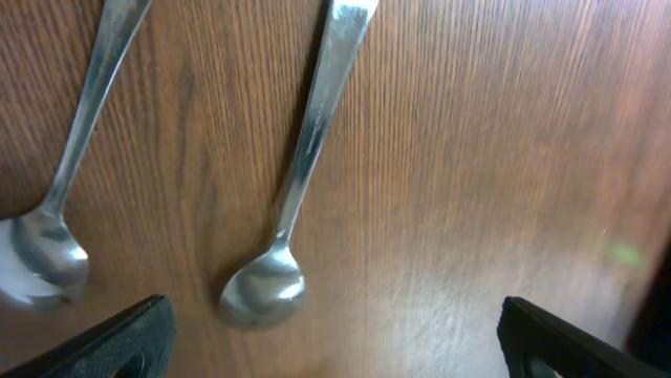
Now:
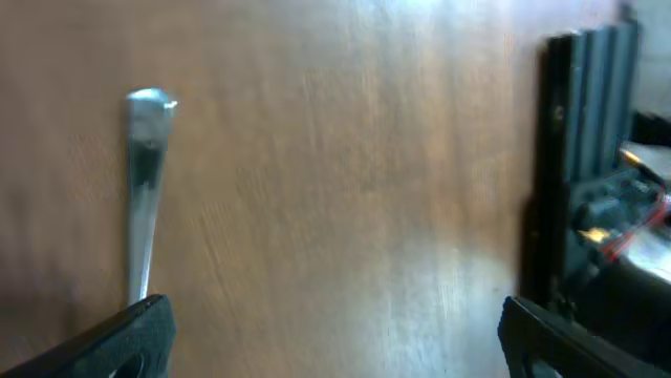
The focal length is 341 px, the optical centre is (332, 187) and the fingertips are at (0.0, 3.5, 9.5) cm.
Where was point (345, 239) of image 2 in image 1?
[501, 195]
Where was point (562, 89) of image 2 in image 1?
out of view
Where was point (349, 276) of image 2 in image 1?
[492, 237]
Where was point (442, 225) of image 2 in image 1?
[602, 198]
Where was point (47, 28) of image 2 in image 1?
out of view
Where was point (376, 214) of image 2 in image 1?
[541, 172]
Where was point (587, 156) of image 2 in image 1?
out of view
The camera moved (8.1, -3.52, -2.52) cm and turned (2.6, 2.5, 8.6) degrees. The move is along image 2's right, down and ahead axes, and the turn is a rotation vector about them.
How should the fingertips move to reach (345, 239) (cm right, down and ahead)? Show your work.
In image 1: (501, 195)
Lens distortion: small
With the camera's turn undone = (501, 195) rotated by (-2.6, -2.5, -8.6) degrees = (483, 186)
Shift in x = 483 − 345 = 138 px
Pixels from centre = 483 − 332 = 151 px
Depth = (focal length × move right − pixels from centre × move ahead) ÷ shift = (341 × 8.1 − 151 × (-2.52)) ÷ 138 = (2762.1 − (-380.52)) ÷ 138 = 3142.62 ÷ 138 = 22.8 cm
Right of the camera = (x − centre x) × depth ÷ focal length = (345 − 332) × 22.8 ÷ 341 = 0.9 cm
Down from the camera = (y − centre y) × depth ÷ focal length = (239 − 187) × 22.8 ÷ 341 = 3.5 cm
Offset = (right, down, depth) − fingertips = (0.9, 3.5, 22.8) − (0.0, 3.5, 9.5) = (0.9, 0.0, 13.3) cm
If I closed now, would that point be between the fingertips? no
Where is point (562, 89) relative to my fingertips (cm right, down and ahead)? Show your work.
In image 1: out of view, so can't triangulate
Depth by eye ≈ 22.6 cm
Right of the camera ≈ 15.4 cm
Down from the camera ≈ -6.6 cm
Offset = (right, down, depth) − fingertips = (15.4, -6.6, 22.6) − (0.0, 3.5, 9.5) = (15.4, -10.1, 13.1) cm
If I closed now, would that point be between the fingertips? no
